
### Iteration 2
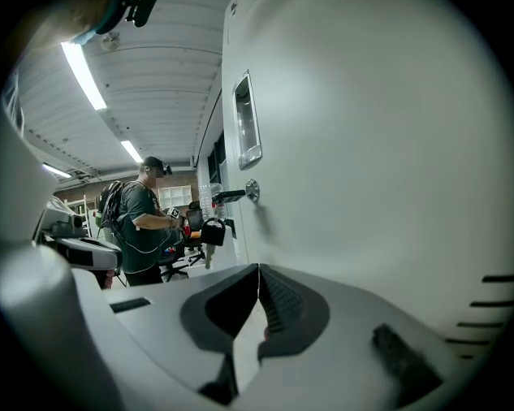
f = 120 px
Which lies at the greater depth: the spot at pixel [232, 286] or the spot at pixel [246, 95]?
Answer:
spot at pixel [246, 95]
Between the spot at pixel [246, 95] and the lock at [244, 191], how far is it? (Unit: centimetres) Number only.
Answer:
10
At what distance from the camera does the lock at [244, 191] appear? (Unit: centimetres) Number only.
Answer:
11

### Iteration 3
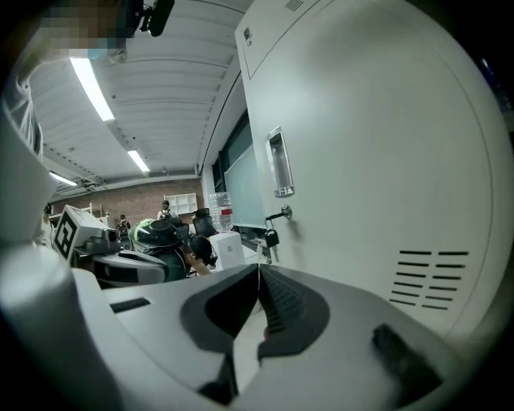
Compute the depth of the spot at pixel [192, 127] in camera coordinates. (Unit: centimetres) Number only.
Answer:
212
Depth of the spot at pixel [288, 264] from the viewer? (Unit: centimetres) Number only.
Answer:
20
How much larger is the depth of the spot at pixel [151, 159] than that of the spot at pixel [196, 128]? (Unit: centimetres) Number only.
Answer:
51
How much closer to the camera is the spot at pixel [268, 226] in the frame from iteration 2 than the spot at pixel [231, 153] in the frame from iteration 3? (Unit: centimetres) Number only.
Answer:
239
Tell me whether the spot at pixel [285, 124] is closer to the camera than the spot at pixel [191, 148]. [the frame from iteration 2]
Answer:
Yes.

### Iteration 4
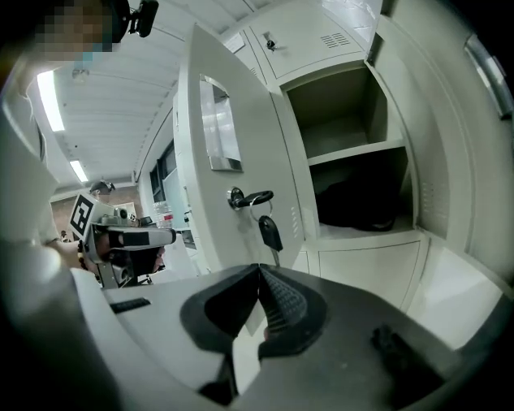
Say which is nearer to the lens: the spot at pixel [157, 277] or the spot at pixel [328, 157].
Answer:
spot at pixel [328, 157]
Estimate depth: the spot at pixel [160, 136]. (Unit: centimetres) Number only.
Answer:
182
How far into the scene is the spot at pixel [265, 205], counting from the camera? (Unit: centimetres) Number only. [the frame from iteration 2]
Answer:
10
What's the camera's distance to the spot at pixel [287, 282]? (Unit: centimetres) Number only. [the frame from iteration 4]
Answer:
7
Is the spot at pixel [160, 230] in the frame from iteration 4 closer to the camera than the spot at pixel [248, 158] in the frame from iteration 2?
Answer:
No.
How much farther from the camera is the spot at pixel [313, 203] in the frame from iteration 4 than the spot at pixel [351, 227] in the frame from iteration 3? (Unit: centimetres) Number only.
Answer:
17
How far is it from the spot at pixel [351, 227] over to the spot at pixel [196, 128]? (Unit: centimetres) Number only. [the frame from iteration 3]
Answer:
298
